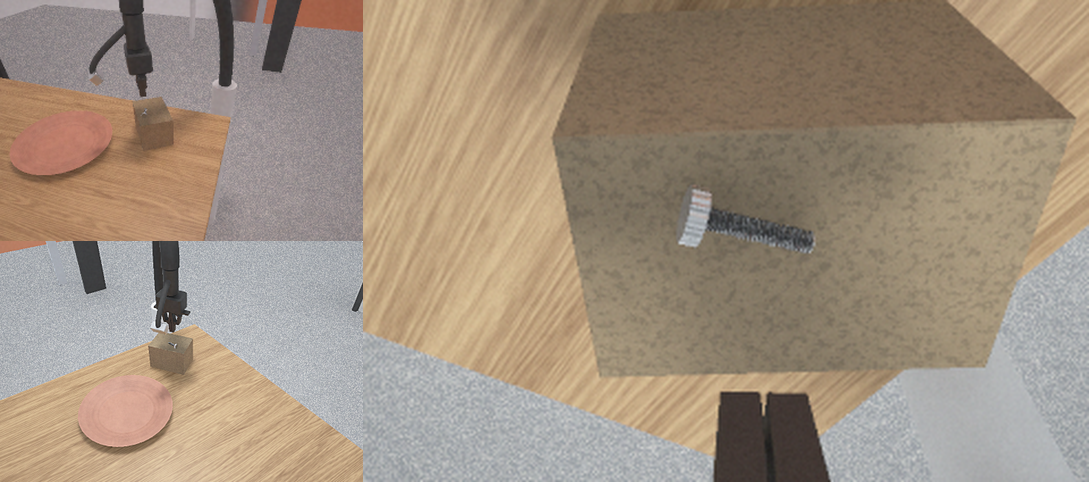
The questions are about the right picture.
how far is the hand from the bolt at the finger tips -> About 2.0 inches.
